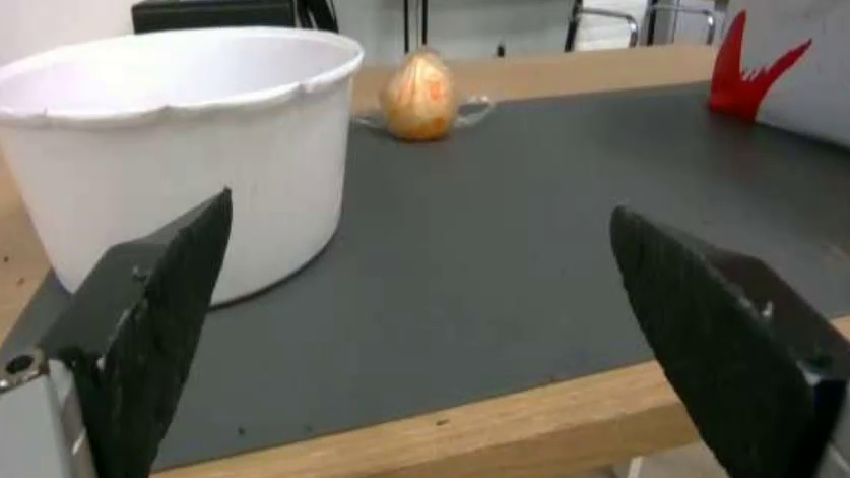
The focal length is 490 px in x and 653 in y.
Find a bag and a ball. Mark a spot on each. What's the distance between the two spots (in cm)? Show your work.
Bag: pixel (799, 5), depth ≈ 43.4 cm
Ball: pixel (419, 97), depth ≈ 47.8 cm
Gap across the image ≈ 34.0 cm
Depth gap = 47.8 - 43.4 = 4.4 cm
Distance = √(gap across the image² + depth gap²) = √(34.0² + 4.4²) = 34.3 cm
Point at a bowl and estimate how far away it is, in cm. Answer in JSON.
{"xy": [170, 129], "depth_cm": 22.3}
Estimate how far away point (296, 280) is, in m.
0.297
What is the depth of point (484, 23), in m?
3.184
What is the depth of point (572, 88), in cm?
65.1
